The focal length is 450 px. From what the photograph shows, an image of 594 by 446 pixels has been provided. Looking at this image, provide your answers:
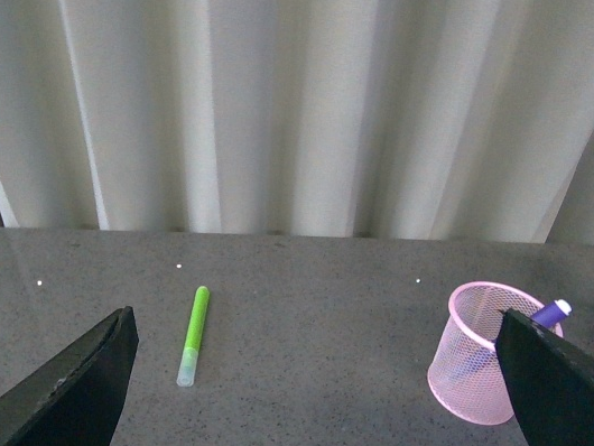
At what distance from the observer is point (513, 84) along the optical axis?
592 mm

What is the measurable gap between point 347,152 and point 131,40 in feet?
0.971

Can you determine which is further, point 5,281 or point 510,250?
point 510,250

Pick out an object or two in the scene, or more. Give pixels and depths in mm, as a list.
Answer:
- cup [484,352]: 363 mm
- purple pen [551,314]: 375 mm

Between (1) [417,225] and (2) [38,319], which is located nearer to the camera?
(2) [38,319]

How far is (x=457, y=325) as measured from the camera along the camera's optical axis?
0.378 m

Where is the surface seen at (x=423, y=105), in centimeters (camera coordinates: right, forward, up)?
(15.9, 57.9, 14.8)

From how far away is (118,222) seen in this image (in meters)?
0.634

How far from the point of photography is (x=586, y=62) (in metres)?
0.545

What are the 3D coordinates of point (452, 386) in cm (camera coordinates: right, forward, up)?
(13.8, 40.3, -14.6)

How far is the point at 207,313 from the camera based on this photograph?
497 millimetres

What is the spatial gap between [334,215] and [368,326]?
0.187 metres

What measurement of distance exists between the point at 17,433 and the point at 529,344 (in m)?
0.092

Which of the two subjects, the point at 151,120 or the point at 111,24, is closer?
the point at 111,24

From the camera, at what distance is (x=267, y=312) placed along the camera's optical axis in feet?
1.660

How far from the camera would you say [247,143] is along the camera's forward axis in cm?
58.2

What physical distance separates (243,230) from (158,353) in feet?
0.828

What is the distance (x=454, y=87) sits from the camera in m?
0.547
